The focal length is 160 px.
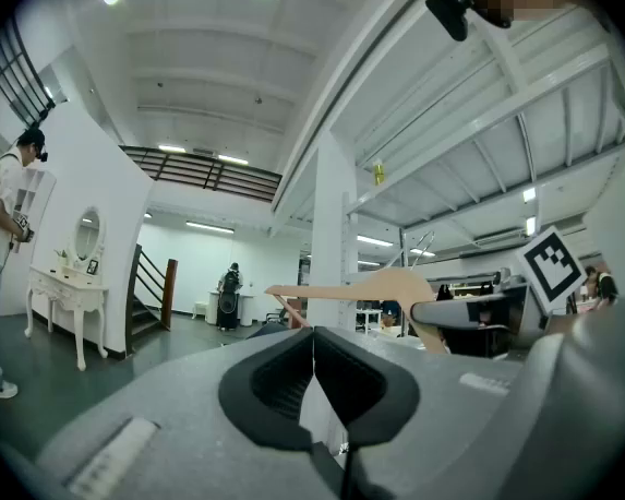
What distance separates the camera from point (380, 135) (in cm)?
144.0

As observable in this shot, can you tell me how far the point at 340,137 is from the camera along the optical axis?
1.238 m

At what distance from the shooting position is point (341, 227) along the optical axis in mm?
1024

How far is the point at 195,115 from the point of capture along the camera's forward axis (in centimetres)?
388.4

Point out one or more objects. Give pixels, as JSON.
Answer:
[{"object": "hanger", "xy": [373, 289]}]

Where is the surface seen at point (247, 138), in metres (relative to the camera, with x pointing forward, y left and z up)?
(5.122, 2.415, 4.096)

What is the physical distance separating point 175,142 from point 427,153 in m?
8.428

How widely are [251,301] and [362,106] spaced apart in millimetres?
4176

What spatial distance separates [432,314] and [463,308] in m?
0.036

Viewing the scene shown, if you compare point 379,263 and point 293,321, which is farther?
point 379,263

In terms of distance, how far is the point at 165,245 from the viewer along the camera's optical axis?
11.413 feet

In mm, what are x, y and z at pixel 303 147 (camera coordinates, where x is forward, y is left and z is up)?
(1763, 107, 1211)

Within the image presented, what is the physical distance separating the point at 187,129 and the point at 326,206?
23.149 feet

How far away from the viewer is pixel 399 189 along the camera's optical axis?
74.1cm

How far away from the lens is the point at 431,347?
16.3cm

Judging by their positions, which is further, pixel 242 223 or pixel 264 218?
pixel 242 223

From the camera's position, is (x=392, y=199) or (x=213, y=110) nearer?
(x=392, y=199)

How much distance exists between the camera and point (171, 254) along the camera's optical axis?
11.588 ft
